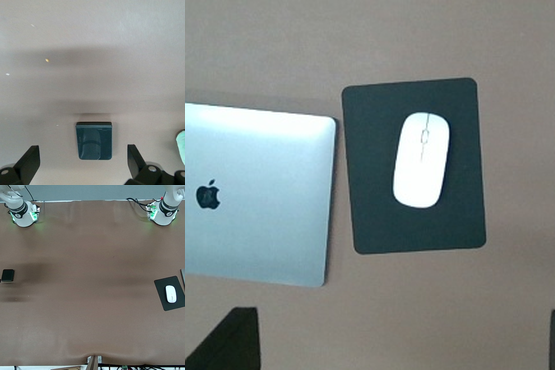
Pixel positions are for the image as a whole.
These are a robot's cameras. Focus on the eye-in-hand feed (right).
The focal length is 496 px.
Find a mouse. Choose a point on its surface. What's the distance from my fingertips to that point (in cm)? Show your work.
Where the fingertips would meet: at (403, 335), depth ≈ 16.4 cm
Mouse: at (421, 160), depth ≈ 58.9 cm
Forward = object depth − fingertip depth = 58.9 − 16.4 = 42.5 cm
Right of the fingertips ≈ -0.6 cm
Down from the fingertips ≈ -4.8 cm
Total distance = √(forward² + right² + down²) = √(42.5² + (-0.6)² + (-4.8)²) = 42.8 cm
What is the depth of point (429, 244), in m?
0.61
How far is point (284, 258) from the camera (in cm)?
60.7
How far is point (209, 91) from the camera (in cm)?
60.1
